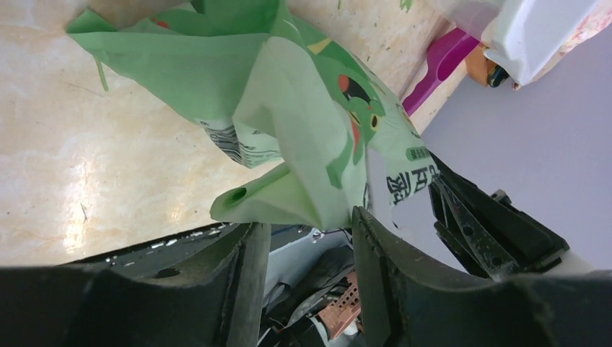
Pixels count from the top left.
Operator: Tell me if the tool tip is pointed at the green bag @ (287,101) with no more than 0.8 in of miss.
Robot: no
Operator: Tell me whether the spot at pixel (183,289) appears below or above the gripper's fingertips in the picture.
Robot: below
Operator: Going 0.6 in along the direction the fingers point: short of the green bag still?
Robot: yes
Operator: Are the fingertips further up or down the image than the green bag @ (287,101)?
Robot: down
